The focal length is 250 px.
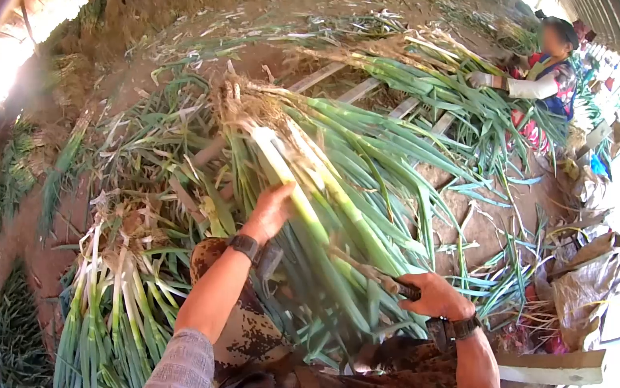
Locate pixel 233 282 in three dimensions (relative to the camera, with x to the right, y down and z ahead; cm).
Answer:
(-13.6, 15.3, 39.6)

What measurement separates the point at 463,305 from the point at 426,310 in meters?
0.07

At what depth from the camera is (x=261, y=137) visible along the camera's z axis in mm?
550

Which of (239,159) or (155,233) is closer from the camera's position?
(239,159)

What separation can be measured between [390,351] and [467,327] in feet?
1.14

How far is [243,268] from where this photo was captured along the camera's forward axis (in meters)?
0.42

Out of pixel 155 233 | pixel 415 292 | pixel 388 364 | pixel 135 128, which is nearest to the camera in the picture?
pixel 415 292

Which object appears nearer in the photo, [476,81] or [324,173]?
[324,173]

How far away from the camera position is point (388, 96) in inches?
51.96

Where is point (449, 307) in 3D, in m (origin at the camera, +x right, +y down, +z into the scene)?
(0.239, 0.194, 0.338)

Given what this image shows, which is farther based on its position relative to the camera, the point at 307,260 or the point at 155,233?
the point at 155,233

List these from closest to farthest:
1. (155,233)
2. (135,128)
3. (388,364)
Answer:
(388,364) < (155,233) < (135,128)

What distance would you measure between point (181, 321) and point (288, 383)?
0.772 feet

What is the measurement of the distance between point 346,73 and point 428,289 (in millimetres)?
1353

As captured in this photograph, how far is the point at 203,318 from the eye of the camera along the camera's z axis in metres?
0.32

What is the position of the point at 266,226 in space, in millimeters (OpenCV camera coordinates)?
(-86, 63, 475)

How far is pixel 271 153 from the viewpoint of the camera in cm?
54.3

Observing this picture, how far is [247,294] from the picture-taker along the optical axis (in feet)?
1.53

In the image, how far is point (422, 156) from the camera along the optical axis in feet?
2.40

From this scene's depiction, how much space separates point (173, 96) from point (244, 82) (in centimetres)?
77.8

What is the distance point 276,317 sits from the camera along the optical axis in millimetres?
562

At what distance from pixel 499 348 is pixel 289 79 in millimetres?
1790

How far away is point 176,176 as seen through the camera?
0.70 m
